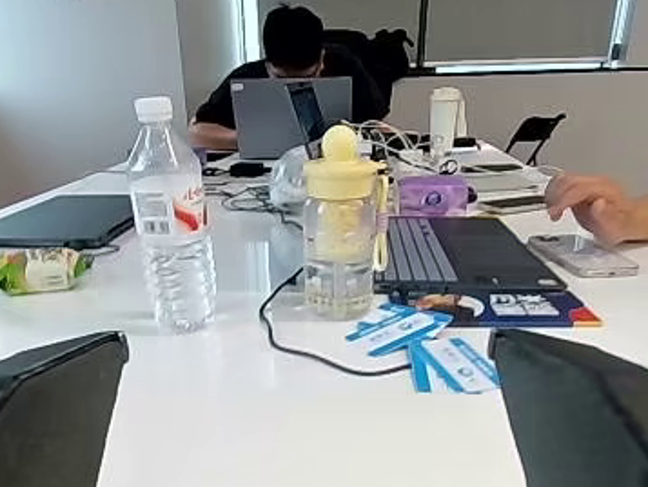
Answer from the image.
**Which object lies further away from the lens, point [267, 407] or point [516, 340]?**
point [267, 407]

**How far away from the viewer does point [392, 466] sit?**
~14.6 inches

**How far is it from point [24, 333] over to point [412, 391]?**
~16.9 inches

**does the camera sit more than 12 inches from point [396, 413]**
yes

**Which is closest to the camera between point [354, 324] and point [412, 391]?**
point [412, 391]

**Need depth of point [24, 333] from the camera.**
~23.5 inches

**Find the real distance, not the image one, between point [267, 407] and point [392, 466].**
~4.9 inches

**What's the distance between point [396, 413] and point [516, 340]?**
~14.4 inches

